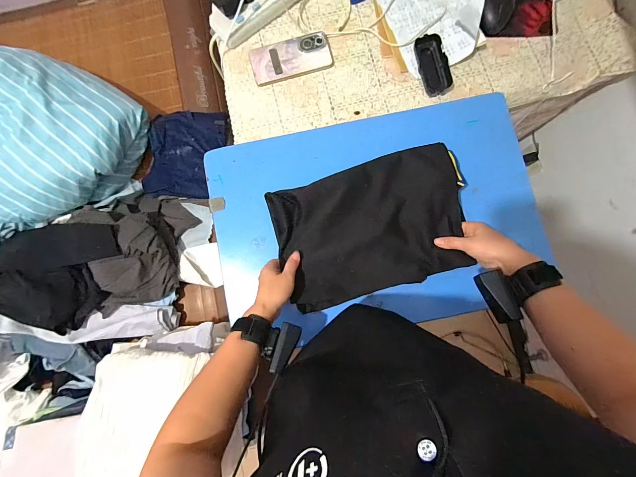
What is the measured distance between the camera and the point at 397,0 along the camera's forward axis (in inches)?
24.13

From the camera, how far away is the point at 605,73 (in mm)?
588

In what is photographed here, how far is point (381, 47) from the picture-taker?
0.608 meters

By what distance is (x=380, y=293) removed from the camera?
1.735 feet

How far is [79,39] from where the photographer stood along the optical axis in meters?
1.007

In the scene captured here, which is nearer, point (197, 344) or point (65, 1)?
point (197, 344)

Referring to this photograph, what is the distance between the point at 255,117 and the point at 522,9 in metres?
0.610

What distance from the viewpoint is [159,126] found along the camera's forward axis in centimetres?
89.8

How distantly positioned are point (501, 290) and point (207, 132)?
0.886m

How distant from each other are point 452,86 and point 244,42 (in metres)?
0.449

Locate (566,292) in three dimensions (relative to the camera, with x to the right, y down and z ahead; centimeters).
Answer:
(30.6, 6.7, 35.4)

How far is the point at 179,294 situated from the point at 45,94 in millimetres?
623

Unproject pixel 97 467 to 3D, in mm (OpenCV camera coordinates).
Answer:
(-399, 414, 522)

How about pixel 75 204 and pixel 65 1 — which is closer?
pixel 75 204

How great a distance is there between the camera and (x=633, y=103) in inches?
24.91

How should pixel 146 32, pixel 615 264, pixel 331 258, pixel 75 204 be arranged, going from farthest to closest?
1. pixel 146 32
2. pixel 75 204
3. pixel 615 264
4. pixel 331 258

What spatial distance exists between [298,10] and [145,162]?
66.1 centimetres

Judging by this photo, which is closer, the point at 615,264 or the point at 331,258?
the point at 331,258

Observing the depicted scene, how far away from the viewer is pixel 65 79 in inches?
31.06

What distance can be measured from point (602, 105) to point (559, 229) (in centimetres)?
34.7

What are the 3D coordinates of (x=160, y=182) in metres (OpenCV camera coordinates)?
(-0.482, -0.171, 0.883)

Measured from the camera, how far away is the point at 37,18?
102.1cm

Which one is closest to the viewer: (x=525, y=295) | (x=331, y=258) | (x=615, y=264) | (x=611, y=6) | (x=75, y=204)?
(x=525, y=295)
